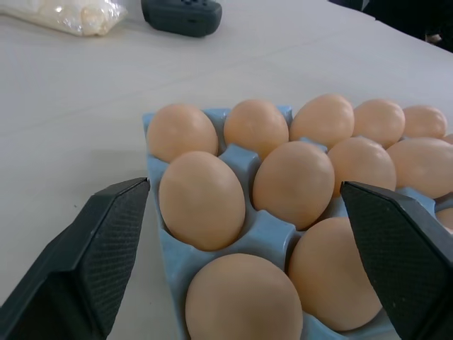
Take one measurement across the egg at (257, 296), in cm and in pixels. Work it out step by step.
Actual size ≈ 3.9 cm
Opposite edges: (187, 296), (297, 296)
Size in pixels = 297 - 187 = 110 px
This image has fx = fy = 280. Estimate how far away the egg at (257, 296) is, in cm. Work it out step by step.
Distance from the camera = focal length · actual size / size in pixels = 280 · 3.9 / 110 = 9.9 cm
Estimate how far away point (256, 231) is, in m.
0.117
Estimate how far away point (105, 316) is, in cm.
6.7
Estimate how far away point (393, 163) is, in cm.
16.3
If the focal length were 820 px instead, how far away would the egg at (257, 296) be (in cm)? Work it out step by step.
Distance from the camera = focal length · actual size / size in pixels = 820 · 3.9 / 110 = 29.1 cm
